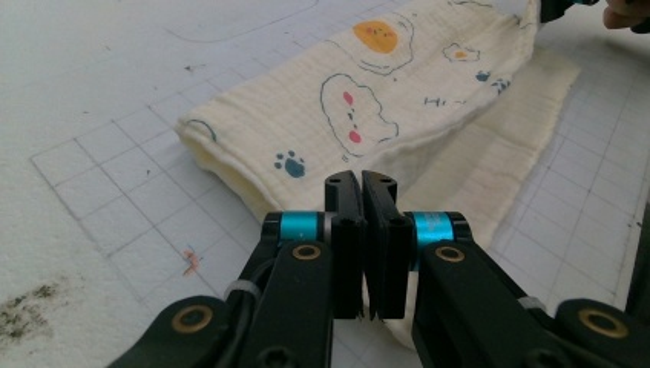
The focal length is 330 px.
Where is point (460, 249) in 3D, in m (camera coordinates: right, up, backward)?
(0.029, -0.014, -0.071)

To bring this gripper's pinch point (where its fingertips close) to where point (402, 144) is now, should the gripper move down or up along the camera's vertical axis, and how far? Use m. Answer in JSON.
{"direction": "up", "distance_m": 0.027}

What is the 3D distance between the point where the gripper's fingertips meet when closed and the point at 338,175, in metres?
0.016

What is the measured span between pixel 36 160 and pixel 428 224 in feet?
0.588

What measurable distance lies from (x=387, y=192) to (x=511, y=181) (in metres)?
0.129

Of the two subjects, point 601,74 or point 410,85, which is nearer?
point 410,85

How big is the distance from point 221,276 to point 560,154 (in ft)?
0.690

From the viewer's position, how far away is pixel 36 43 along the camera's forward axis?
0.697ft

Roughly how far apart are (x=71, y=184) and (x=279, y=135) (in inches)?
3.83

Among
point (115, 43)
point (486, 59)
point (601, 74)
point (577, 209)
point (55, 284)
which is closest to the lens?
point (55, 284)

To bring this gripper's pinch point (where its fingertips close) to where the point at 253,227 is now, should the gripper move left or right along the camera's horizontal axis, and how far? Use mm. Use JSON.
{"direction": "left", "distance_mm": 41}

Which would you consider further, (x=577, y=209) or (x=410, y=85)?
(x=410, y=85)

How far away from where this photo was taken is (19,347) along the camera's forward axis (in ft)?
0.358

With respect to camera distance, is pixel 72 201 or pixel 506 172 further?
pixel 506 172

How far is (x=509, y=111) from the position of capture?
0.753ft

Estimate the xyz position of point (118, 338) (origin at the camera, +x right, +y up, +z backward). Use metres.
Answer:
(-0.071, -0.053, -0.114)

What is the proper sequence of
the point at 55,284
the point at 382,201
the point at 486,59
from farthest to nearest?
the point at 486,59
the point at 55,284
the point at 382,201

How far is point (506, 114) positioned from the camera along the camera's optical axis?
0.746 feet

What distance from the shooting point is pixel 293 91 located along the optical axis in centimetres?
19.0

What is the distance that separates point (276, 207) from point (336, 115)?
81 mm

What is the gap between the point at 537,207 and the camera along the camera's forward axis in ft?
0.578

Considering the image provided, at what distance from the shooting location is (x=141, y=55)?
218 millimetres

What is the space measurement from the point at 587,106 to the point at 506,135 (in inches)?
3.62

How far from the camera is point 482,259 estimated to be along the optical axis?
67 mm

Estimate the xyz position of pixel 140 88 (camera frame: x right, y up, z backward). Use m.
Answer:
(-0.110, 0.057, -0.197)

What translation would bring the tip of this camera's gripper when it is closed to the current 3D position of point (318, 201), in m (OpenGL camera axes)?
(-0.013, 0.000, -0.034)

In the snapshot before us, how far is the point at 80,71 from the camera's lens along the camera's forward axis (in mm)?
200
